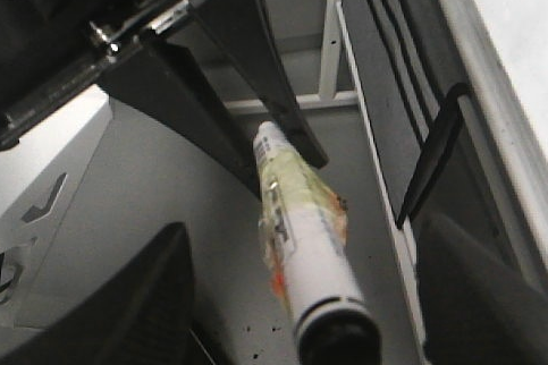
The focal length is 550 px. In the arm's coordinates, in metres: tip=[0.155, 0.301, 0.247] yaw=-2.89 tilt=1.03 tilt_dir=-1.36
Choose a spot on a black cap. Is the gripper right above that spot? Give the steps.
Black cap: pixel (337, 347)
Spot straight below the gripper: (310, 259)
Offset right in the picture ≈ 0.002 m
Offset up in the picture ≈ -0.023 m
Picture right, in the arm's axes = (cos(yaw), sin(yaw)) = (cos(-2.89), sin(-2.89)) = (-0.969, -0.249)
Picture up, in the arm's axes = (-sin(yaw), cos(yaw)) = (0.249, -0.969)
Move = offset right · picture right + offset up · picture up = 0.002 · (-0.969, -0.249) + (-0.023) · (0.249, -0.969) = (-0.008, 0.022) m
Target = tip + move = (0.155, 0.301) + (-0.008, 0.022) = (0.147, 0.323) m
Length of the move = √((-0.008)² + 0.022²) = 0.023 m
Lined up (within 0.02 m)? 0.023 ≥ 0.02, so no
